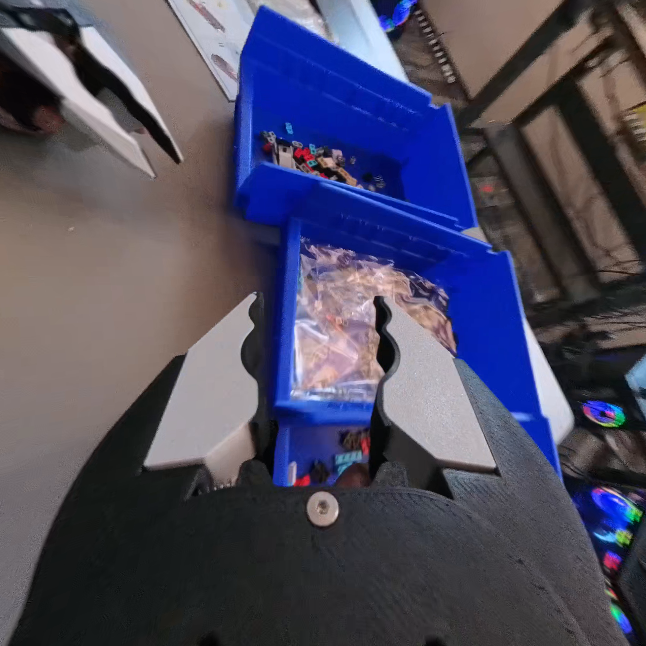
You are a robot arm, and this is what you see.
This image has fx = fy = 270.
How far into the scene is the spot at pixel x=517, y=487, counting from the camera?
Roughly 0.058 m from the viewpoint.
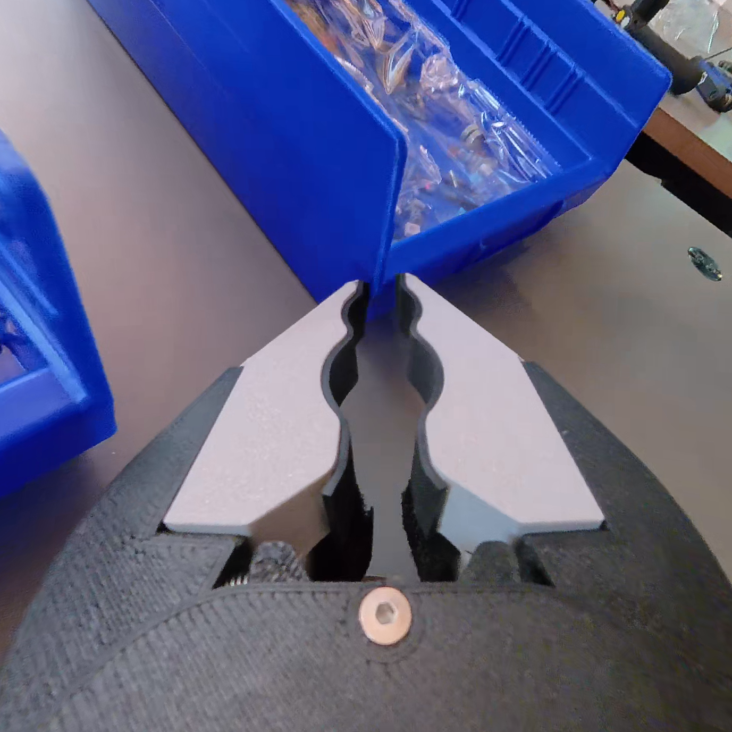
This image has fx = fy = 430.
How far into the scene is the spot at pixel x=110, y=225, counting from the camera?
Roughly 0.178 m from the viewpoint.
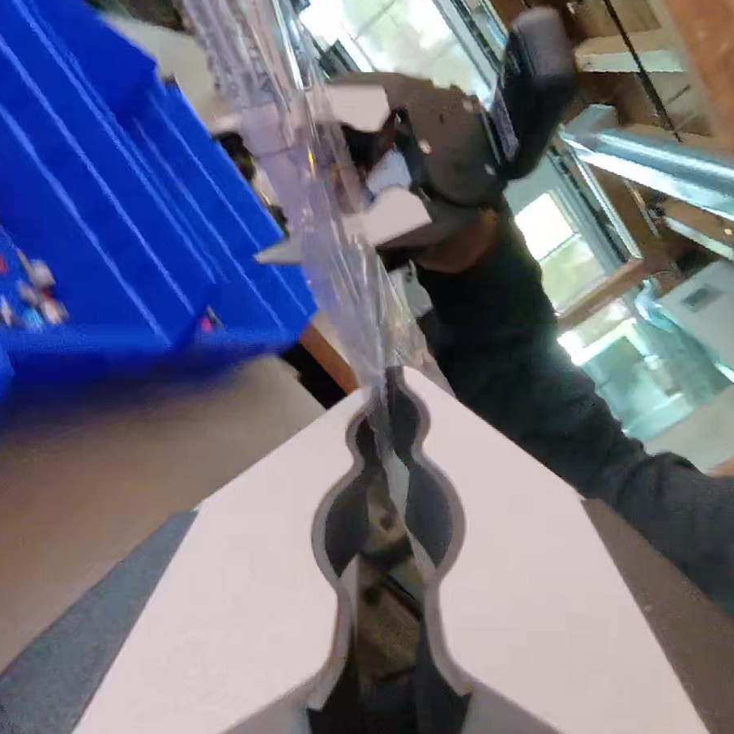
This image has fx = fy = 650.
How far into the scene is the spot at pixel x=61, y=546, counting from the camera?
Roughly 0.319 m from the viewpoint.
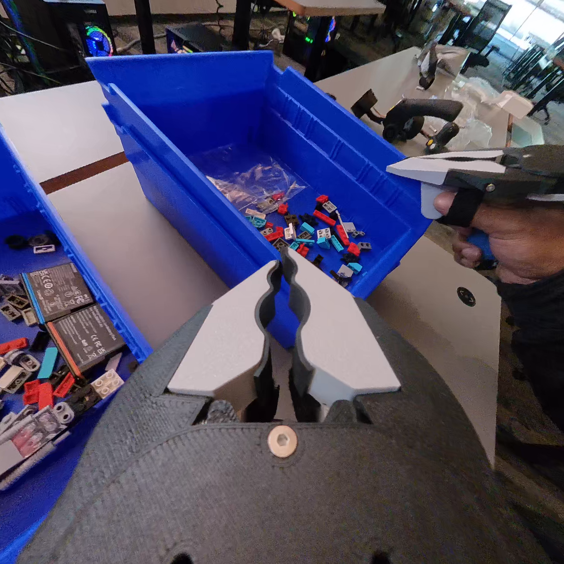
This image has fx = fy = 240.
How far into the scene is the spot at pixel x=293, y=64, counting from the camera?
Roughly 2.664 m from the viewpoint.
